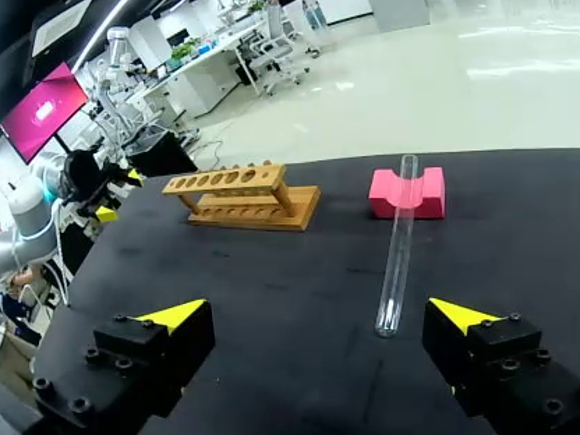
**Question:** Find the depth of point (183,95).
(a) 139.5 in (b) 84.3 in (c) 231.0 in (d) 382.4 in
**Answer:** a

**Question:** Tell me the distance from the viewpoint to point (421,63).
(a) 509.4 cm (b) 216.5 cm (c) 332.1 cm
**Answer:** b

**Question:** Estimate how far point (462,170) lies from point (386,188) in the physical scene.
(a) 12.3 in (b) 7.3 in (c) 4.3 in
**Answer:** c

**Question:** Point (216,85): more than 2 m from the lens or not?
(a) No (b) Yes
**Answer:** b

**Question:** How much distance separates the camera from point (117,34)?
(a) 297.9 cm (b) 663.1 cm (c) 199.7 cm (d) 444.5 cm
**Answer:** c

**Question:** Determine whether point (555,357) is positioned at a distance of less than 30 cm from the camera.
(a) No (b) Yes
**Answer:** b

